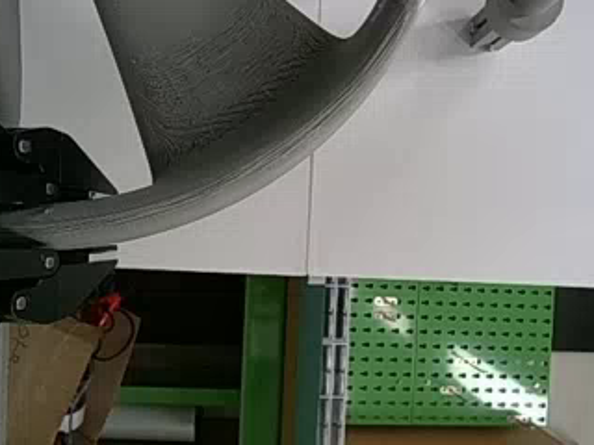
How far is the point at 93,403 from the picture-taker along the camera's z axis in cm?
85.4

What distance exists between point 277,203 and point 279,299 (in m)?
0.186

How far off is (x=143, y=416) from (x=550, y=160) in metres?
1.177

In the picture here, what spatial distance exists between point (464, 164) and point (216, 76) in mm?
409

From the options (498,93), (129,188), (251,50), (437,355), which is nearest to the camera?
(251,50)

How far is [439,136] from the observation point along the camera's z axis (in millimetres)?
476

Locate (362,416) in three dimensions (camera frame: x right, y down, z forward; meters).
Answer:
(0.218, 0.649, 1.339)

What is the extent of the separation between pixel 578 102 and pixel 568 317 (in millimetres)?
1306

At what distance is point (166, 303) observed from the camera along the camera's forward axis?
1.318m

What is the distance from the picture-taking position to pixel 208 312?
1336mm

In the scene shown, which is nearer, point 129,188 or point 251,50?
point 251,50

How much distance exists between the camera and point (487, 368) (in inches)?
54.72

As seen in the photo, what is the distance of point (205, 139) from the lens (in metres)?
0.135

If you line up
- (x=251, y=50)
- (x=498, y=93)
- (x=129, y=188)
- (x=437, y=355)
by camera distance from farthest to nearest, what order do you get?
(x=437, y=355), (x=498, y=93), (x=129, y=188), (x=251, y=50)

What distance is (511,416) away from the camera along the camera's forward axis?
1398 millimetres

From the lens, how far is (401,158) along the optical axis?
1.541ft

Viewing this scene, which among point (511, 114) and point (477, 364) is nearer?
point (511, 114)

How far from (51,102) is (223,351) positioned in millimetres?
1084

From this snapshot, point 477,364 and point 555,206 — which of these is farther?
point 477,364

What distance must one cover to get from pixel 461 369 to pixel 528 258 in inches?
41.04

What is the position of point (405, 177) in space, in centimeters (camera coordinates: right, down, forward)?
(12.5, -5.3, 47.0)

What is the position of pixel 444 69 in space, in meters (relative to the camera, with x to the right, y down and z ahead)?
(0.172, -0.180, 0.478)

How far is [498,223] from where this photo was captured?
1.587ft
